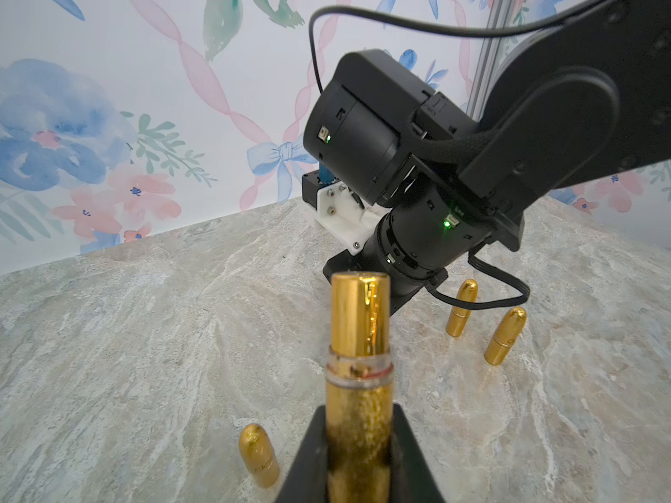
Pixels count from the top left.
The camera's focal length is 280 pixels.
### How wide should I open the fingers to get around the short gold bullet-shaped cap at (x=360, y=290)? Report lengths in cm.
about 1.5 centimeters

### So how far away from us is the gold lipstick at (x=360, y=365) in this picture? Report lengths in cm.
about 6.8 centimeters

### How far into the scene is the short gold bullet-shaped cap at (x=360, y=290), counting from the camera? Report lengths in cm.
about 6.9 centimeters

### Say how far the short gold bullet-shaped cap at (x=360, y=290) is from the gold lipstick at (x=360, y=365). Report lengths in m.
about 0.017 meters

